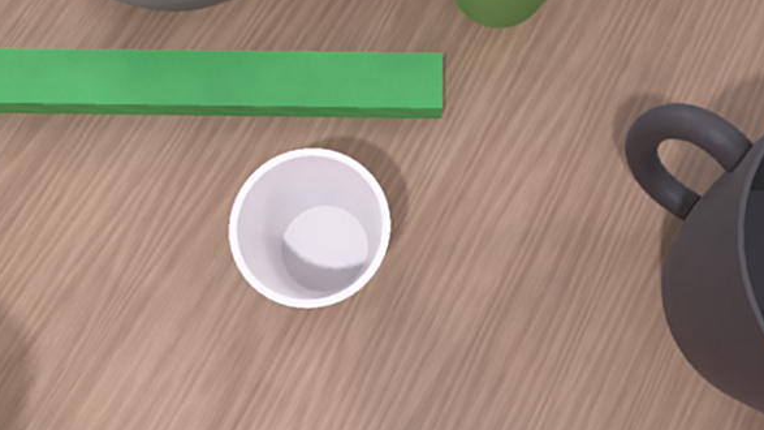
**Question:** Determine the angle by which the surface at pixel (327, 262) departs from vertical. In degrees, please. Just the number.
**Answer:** 90

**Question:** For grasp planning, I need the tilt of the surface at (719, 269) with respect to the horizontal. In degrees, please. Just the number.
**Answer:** 88

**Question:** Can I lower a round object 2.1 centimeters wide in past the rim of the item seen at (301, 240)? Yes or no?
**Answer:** Yes

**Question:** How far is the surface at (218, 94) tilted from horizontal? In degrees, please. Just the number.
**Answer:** 0

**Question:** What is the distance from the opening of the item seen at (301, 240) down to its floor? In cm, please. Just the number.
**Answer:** 4.0

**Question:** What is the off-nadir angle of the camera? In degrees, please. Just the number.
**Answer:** 12

